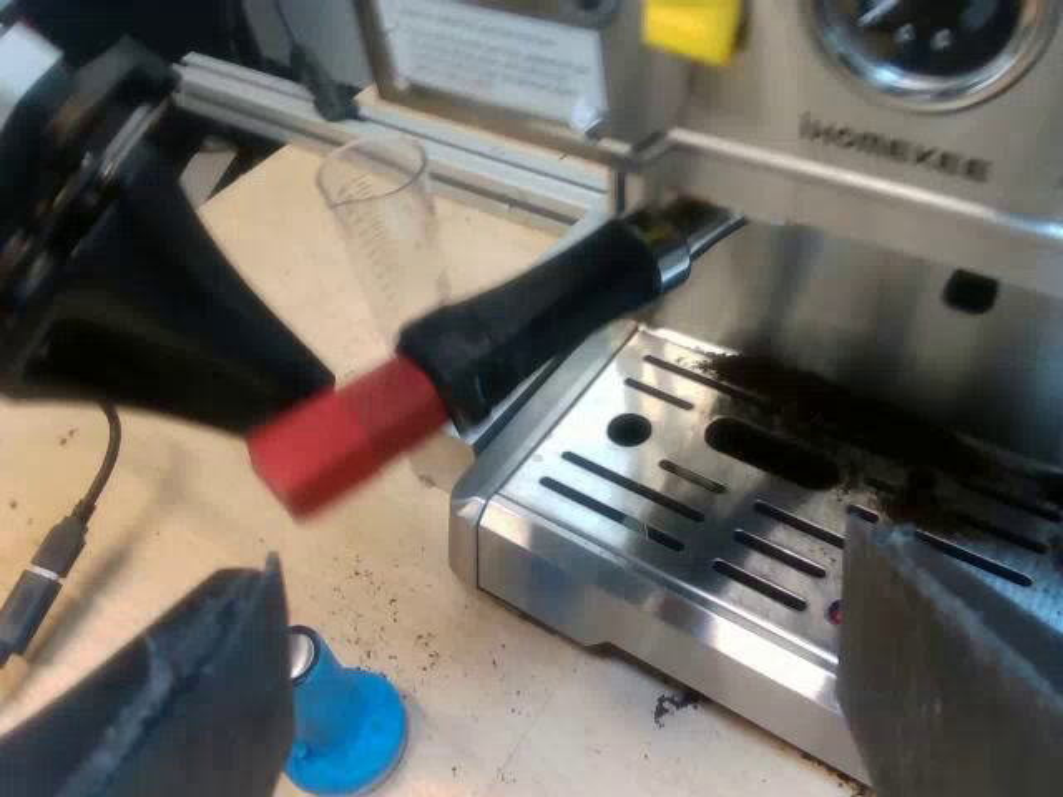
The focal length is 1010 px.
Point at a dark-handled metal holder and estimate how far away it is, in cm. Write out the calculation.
Position in the image: (532, 324)
Opposite edges: (466, 299), (524, 382)
Span in the image = sqrt((524 - 466)**2 + (382 - 299)**2) = 101 px
Actual span ~ 2.7 cm
Distance = focal length * actual span / span in the image = 1010 * 2.7 / 101 = 27.0 cm
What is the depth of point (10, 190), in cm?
20.9
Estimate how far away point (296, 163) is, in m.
0.70
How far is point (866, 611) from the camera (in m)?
0.11
